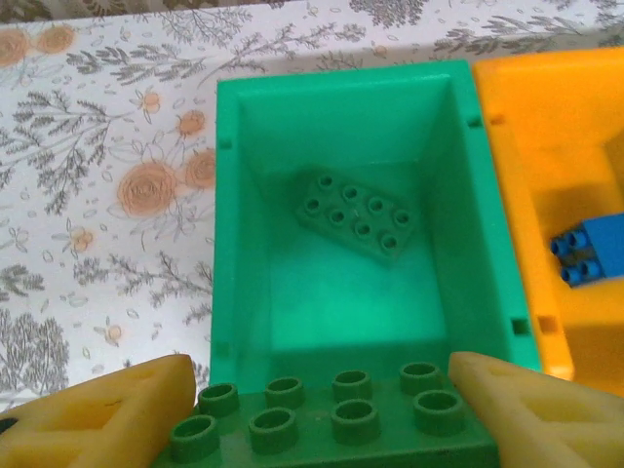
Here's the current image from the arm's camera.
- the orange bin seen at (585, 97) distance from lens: 194 millimeters
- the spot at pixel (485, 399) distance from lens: 74 millimeters
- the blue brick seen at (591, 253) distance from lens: 193 millimeters
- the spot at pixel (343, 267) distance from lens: 227 millimeters
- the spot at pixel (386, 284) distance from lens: 223 millimeters
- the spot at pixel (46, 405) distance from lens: 69 millimeters
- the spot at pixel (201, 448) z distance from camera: 68 millimeters
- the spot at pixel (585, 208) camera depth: 231 millimeters
